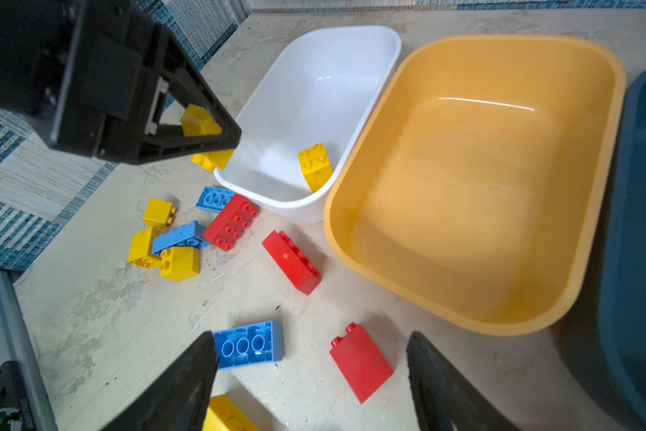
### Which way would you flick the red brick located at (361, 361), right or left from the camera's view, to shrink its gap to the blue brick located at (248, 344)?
left

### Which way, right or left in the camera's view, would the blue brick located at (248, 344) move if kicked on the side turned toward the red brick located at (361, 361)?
left

